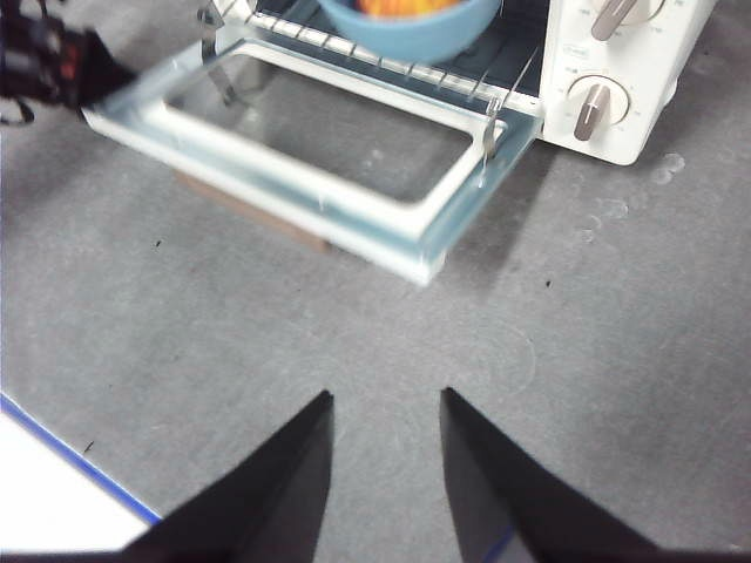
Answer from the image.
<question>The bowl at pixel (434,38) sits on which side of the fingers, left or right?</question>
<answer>Relative to the end effector, the bowl falls on the right.</answer>
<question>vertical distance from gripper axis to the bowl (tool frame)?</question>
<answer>The up/down move of the end effector in its own frame that lines it up with the bowl is 0.090 m up.</answer>
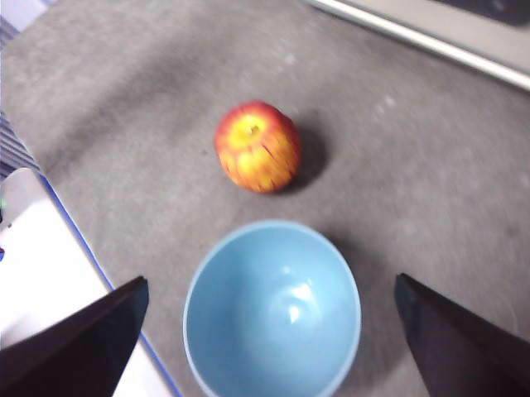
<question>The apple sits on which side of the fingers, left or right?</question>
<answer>Relative to the end effector, the apple falls on the left.</answer>
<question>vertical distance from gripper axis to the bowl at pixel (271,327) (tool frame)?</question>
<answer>The up/down move of the end effector in its own frame that lines it up with the bowl is 0.127 m down.</answer>
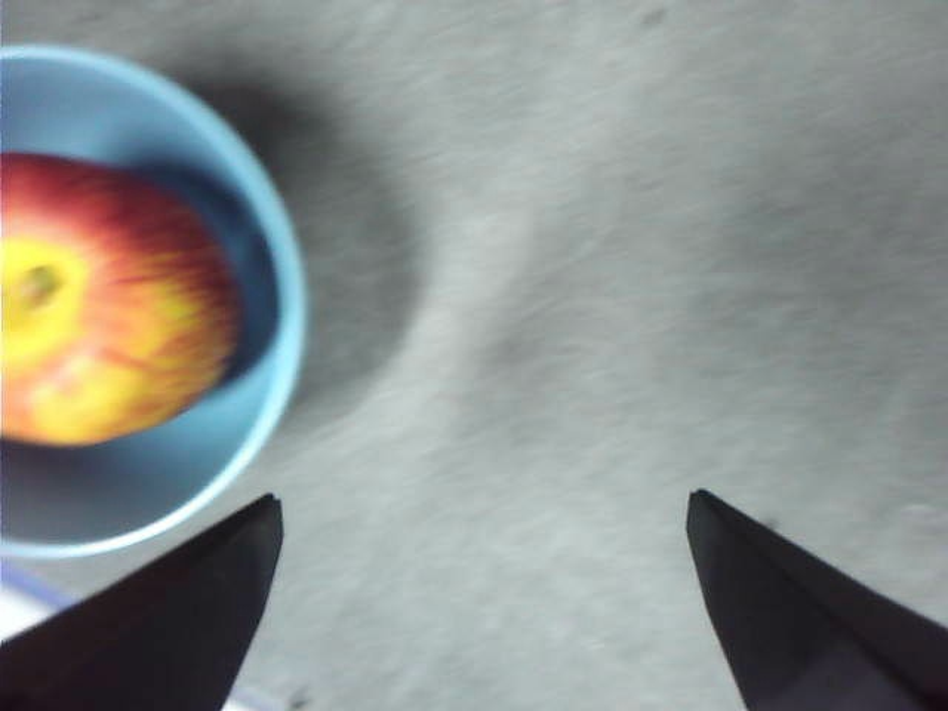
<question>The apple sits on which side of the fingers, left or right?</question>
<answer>Relative to the end effector, the apple falls on the left.</answer>
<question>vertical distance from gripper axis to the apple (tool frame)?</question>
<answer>The up/down move of the end effector in its own frame that lines it up with the apple is 0.030 m up.</answer>
